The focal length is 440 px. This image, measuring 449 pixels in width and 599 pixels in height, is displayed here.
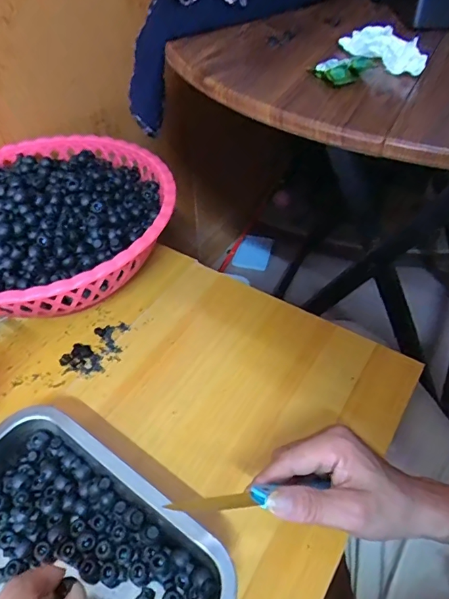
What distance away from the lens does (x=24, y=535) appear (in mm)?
353

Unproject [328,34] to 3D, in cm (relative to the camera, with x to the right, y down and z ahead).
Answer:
(11.4, -28.9, 48.2)

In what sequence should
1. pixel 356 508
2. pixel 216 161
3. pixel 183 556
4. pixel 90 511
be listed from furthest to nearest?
1. pixel 216 161
2. pixel 90 511
3. pixel 183 556
4. pixel 356 508

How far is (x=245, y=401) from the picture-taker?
0.449m

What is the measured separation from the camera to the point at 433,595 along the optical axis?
395mm

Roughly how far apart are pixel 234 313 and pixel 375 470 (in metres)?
0.250

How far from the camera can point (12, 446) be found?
0.401m

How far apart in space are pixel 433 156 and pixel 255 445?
0.943 feet

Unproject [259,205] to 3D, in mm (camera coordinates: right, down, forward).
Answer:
(99, -269, 1263)

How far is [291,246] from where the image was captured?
1.365m

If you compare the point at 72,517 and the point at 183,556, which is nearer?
the point at 183,556

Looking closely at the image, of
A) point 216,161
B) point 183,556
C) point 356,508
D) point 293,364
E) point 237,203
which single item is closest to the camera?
point 356,508

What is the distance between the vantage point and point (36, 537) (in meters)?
0.355

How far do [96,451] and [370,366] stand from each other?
0.283 metres

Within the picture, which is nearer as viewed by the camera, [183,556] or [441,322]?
[183,556]

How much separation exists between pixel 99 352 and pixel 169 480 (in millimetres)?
163

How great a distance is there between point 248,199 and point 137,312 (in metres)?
0.794

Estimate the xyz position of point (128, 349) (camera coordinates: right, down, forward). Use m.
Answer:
(-0.107, 0.055, 0.494)

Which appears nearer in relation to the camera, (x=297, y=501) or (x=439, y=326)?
(x=297, y=501)

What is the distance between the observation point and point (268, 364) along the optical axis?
18.68 inches

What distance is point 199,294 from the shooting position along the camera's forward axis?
545 mm

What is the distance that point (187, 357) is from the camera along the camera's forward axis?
1.600 ft

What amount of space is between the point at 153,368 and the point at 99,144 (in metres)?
0.326
